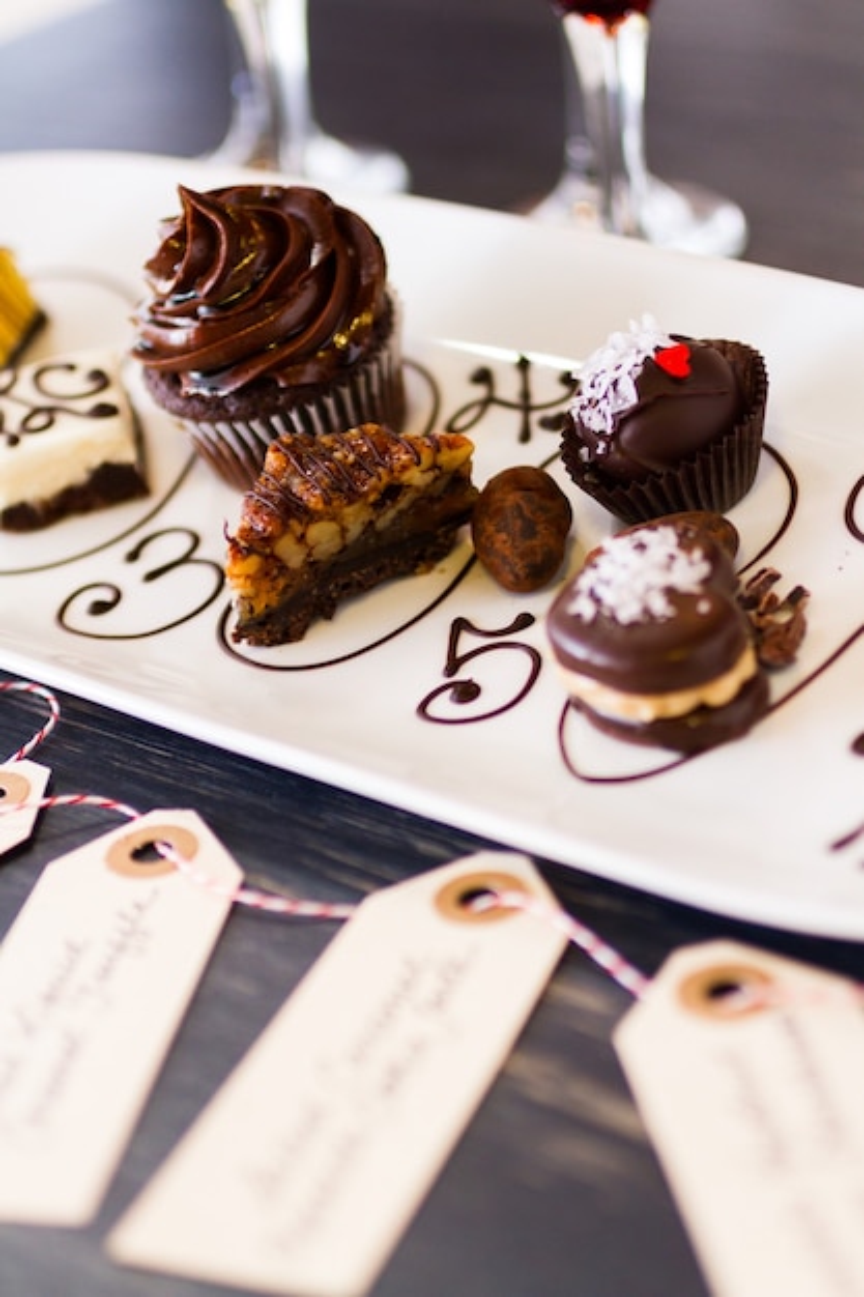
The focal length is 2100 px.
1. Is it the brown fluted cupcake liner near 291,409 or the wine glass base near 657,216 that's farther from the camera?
Probably the wine glass base.
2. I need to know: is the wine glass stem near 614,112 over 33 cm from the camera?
yes
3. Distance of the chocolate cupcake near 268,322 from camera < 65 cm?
yes
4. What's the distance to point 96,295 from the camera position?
I'd say 57.3 cm.
